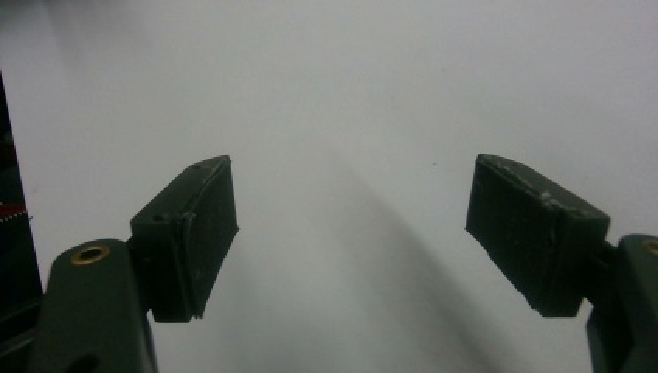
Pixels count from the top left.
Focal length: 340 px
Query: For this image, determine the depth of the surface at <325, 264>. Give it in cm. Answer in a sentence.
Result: The estimated depth of the surface at <325, 264> from the camera is 14.2 cm.
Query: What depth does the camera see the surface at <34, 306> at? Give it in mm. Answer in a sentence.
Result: The surface at <34, 306> lies at roughly 164 mm from the camera.
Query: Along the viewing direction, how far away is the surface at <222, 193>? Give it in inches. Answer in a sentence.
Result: From where the picture was taken, the surface at <222, 193> is about 3.7 in away.
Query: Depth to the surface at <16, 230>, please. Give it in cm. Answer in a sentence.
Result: The depth of the surface at <16, 230> is 20.2 cm.
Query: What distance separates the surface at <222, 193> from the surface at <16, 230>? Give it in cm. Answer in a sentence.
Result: Between the surface at <222, 193> and the surface at <16, 230>, the distance is 19.3 cm.
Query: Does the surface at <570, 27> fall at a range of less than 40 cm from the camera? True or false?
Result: true
